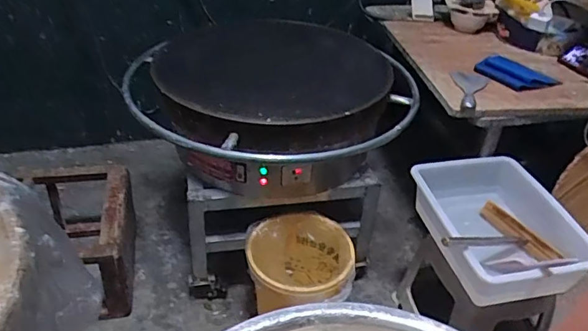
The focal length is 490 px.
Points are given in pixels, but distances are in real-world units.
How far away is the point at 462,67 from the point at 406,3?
51.5cm

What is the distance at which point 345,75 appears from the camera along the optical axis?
1.20 meters

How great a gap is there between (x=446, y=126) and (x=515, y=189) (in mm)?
808

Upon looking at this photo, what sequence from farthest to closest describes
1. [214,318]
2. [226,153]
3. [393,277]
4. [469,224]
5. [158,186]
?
1. [158,186]
2. [393,277]
3. [214,318]
4. [469,224]
5. [226,153]

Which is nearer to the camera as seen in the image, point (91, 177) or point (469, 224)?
point (469, 224)

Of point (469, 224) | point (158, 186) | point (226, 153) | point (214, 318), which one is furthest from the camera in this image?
point (158, 186)

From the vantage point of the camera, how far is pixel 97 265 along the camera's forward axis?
1166mm

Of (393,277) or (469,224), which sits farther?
(393,277)

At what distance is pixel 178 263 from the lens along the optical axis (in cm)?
145.1

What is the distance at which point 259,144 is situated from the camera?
1.03 m

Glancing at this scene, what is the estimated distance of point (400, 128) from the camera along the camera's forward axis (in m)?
1.06

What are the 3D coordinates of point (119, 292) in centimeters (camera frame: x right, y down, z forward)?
(-43.2, 31.5, 122.5)

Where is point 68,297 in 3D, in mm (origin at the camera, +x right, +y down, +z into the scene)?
(-400, 235, 880)

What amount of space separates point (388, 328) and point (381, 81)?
679 millimetres

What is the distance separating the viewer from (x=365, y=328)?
0.67 meters

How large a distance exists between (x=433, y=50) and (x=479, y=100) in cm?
31.6

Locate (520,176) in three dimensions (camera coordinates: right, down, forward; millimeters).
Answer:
(560, 26, 1205)

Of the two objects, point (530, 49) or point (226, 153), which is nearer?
point (226, 153)

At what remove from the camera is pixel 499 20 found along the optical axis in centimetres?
143.7

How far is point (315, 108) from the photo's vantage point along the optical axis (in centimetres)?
105.6

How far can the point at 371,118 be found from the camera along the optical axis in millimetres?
1093

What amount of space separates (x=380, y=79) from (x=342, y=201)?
0.32m

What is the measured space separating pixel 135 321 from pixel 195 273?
0.20 metres
